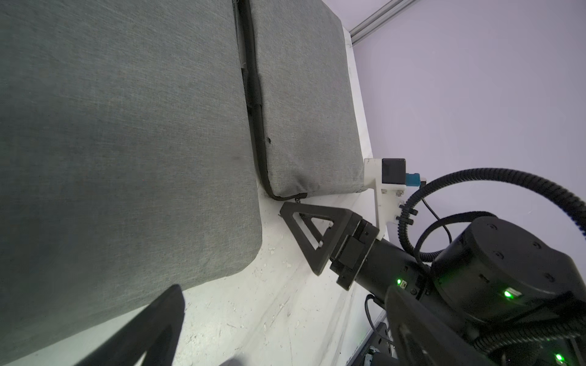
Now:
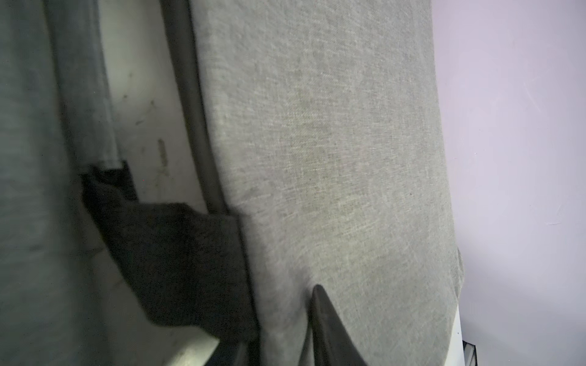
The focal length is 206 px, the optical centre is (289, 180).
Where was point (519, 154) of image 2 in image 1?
[412, 145]
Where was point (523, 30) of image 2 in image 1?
[404, 78]
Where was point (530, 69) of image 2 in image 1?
[410, 98]
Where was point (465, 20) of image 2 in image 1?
[377, 72]
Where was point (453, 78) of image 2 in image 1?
[375, 103]
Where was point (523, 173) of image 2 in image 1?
[416, 155]
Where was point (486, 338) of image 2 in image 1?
hidden
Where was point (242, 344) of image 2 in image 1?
on the gripper
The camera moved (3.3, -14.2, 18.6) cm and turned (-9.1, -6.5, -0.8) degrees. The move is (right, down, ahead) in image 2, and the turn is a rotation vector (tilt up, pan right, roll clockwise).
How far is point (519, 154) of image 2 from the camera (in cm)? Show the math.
In image 1: (412, 145)
Lens distortion: small
Corrected for the turn = (412, 145) rotated by (9.1, 6.5, 0.8) degrees = (453, 108)
Parallax in x = 453 - 519 = -66 px
Pixels from centre = 453 - 289 = 164 px
Depth = (focal length × move right - pixels from centre × move ahead) / parallax = (206 × 3.3 - 164 × 18.6) / (-66) = (679.8 - 3050.4) / (-66) = -2370.6 / (-66) = 35.9 cm
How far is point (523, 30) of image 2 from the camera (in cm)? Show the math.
In image 1: (404, 78)
Lens distortion: small, but non-square pixels can throw off triangulation
Depth by eye ≈ 33.1 cm
